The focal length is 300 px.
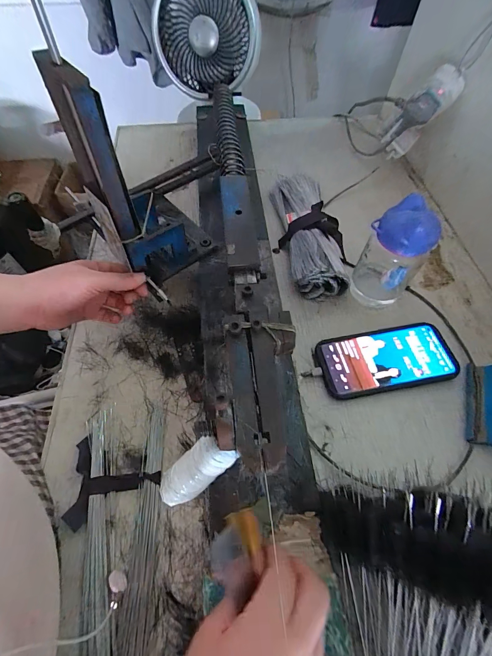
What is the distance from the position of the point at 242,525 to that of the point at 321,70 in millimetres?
1401

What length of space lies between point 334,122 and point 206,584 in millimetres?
791

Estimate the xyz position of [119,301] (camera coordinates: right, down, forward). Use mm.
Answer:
(-156, -33, 374)

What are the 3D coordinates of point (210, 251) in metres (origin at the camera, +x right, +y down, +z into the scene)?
(-0.048, -0.103, 0.408)

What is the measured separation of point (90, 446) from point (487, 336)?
0.513m

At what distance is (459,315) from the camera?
421mm

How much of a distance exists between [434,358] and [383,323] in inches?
2.88

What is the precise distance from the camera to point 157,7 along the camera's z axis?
0.603 meters

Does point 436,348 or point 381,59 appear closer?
point 436,348

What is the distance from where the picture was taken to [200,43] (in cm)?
63.4

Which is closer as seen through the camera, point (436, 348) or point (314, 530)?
point (314, 530)

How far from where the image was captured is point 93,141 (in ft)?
0.828

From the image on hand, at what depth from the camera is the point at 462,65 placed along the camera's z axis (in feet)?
1.391

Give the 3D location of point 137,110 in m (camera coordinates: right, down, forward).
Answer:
(-0.397, -0.799, 1.107)

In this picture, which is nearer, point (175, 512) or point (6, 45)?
point (175, 512)

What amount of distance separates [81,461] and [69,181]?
4.328 ft

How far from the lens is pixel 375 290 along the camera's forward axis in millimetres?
427

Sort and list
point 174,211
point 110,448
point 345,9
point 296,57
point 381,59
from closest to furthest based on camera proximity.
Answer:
point 110,448 → point 174,211 → point 345,9 → point 381,59 → point 296,57

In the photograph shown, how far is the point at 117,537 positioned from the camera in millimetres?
293

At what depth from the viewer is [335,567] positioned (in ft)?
0.817

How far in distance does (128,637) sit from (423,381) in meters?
0.386

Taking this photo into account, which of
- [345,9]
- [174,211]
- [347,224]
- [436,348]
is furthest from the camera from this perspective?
[345,9]

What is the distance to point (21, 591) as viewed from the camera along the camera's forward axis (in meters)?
0.199
